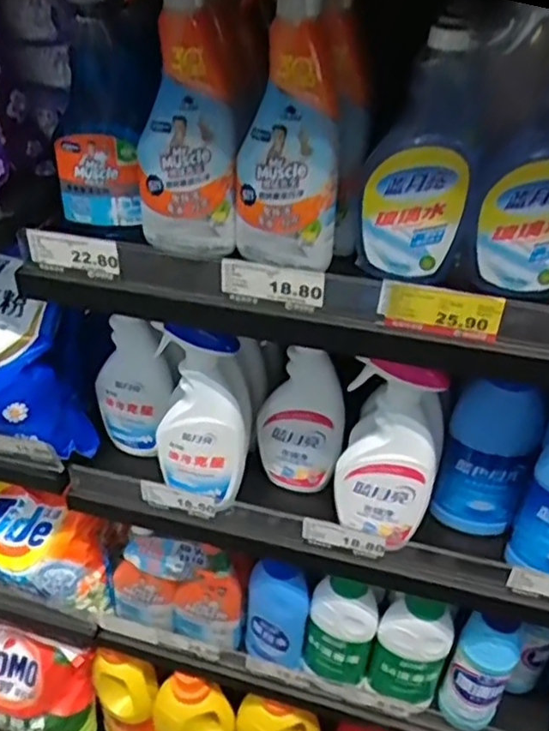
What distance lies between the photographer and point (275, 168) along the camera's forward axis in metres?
0.597

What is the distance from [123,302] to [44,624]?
2.111 ft

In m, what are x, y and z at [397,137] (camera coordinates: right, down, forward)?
(0.107, -0.198, 0.610)

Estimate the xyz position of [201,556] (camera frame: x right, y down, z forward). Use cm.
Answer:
(-9.4, 24.6, 87.5)

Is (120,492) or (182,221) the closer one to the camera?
(182,221)

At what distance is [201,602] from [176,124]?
62.8 centimetres

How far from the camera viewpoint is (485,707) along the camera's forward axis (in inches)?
34.48

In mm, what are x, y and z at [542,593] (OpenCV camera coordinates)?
(276, 235, 712)

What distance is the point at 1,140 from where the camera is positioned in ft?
2.163

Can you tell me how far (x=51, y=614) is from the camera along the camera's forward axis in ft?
3.341

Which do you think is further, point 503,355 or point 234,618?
point 234,618

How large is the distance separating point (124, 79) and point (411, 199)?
280mm

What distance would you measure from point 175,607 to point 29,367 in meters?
0.419

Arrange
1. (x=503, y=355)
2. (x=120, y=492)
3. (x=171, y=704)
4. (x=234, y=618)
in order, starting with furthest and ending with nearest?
(x=171, y=704) > (x=234, y=618) > (x=120, y=492) > (x=503, y=355)

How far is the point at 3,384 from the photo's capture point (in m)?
0.756

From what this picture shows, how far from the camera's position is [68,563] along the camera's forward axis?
3.117 ft

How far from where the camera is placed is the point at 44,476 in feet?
2.704

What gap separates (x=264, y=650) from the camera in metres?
0.942

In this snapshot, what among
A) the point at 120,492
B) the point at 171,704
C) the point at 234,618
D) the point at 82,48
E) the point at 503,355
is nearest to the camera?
the point at 503,355

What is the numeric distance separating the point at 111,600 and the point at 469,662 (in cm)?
50.5

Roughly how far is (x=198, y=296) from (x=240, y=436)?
0.193 meters

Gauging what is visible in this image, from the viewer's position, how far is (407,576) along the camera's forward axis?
745mm

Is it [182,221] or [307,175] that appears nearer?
[307,175]
